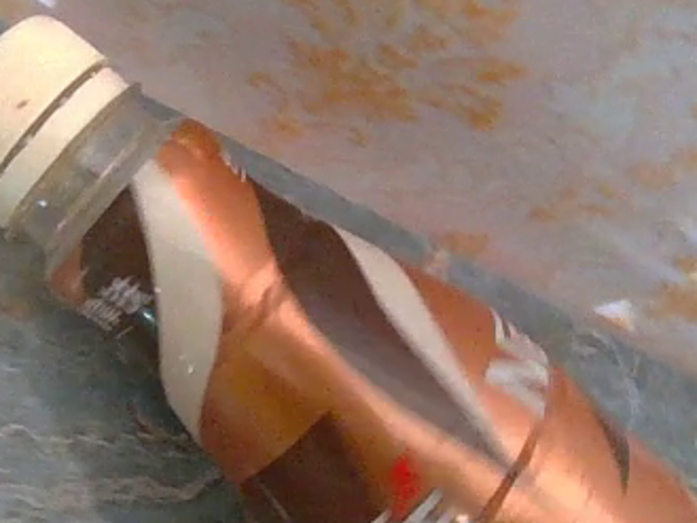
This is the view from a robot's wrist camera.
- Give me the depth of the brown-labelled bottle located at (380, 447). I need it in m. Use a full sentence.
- The z-distance from the camera to the brown-labelled bottle located at (380, 447) is 0.125 m.
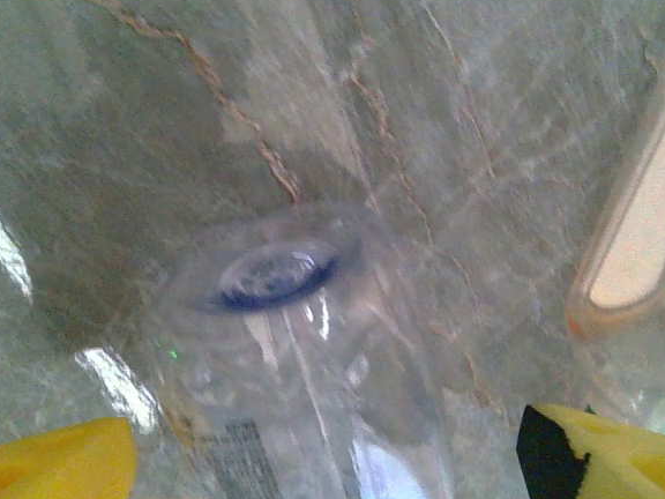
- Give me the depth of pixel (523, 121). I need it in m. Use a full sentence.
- The z-distance from the camera to pixel (523, 121) is 0.120 m.
